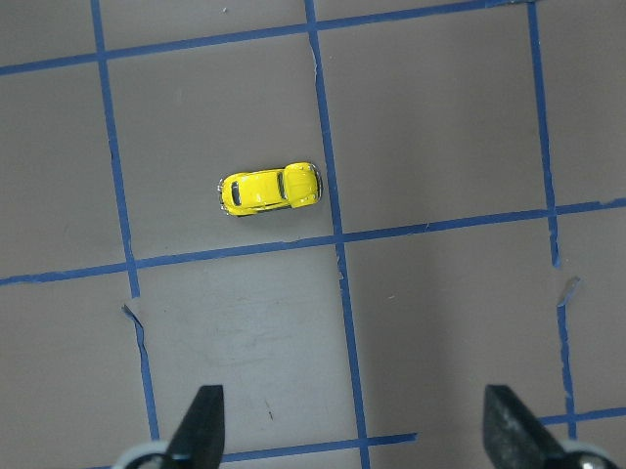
Q1. To aim at the yellow beetle car @ x=291, y=186, where should the TCP go, across and up or down? In inches, please.
A1. left by 1.6 inches and up by 2.9 inches

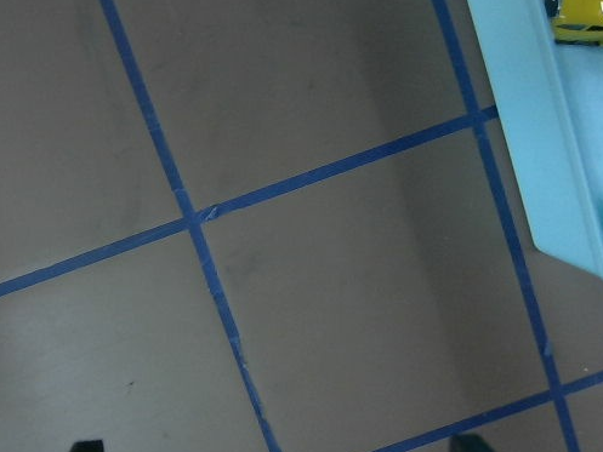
Q2. To aim at the yellow beetle car @ x=581, y=3, where should the TCP go, across and up or down? In inches, please.
A2. right by 9.1 inches and up by 7.9 inches

